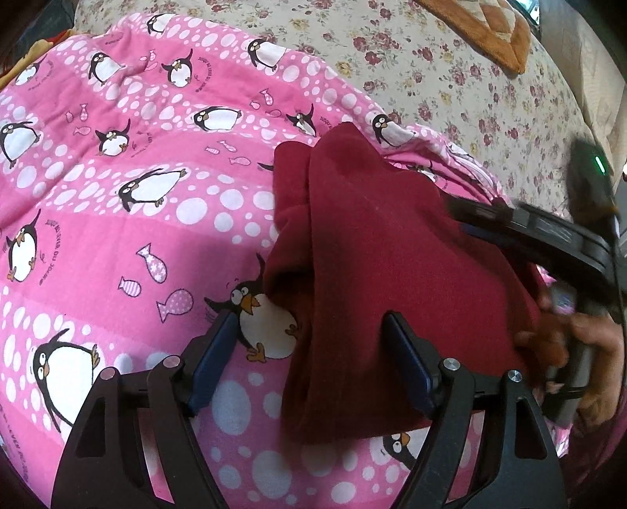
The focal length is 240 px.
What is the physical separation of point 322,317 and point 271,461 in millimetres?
71

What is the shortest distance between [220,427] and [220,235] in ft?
0.343

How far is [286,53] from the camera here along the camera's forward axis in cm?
21.8

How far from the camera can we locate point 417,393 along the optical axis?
0.069 m

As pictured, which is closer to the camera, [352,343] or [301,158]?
[352,343]

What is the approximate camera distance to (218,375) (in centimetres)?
8.2

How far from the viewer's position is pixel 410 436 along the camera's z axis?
0.099 metres

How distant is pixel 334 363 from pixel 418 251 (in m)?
0.085

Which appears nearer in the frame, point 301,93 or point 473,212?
point 473,212

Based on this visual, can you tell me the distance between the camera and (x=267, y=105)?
260mm

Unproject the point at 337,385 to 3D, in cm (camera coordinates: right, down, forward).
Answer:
(1.1, 5.4, 9.1)

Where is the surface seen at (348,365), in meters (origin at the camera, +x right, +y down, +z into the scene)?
(0.016, 0.046, 0.095)

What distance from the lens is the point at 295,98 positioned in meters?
0.258

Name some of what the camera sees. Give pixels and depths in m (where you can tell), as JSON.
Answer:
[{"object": "dark red garment", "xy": [392, 274], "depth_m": 0.123}, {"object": "floral bedsheet", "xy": [451, 63]}]

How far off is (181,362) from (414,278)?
121 mm

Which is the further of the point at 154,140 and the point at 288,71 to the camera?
the point at 288,71

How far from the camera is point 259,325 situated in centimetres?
11.5

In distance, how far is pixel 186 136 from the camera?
197 millimetres
